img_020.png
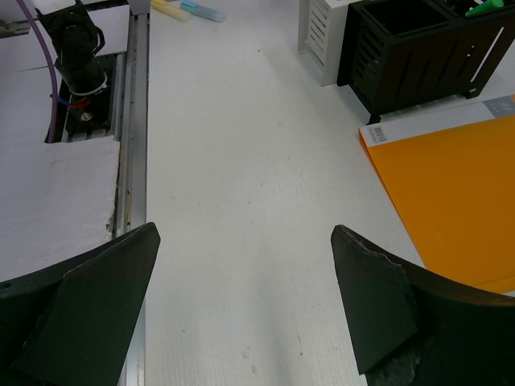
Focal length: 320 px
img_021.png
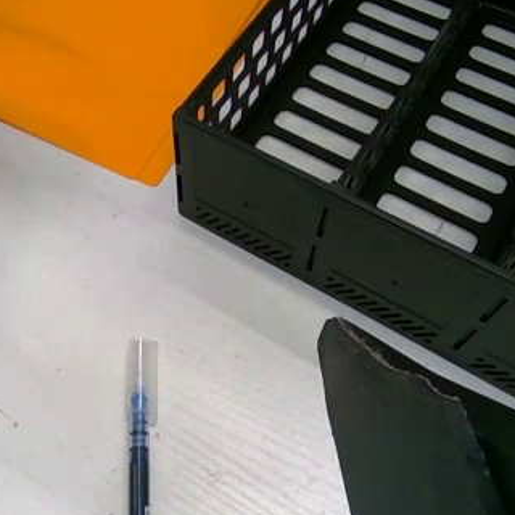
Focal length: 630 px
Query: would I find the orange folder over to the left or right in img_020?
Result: right
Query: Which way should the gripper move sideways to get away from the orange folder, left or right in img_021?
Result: right
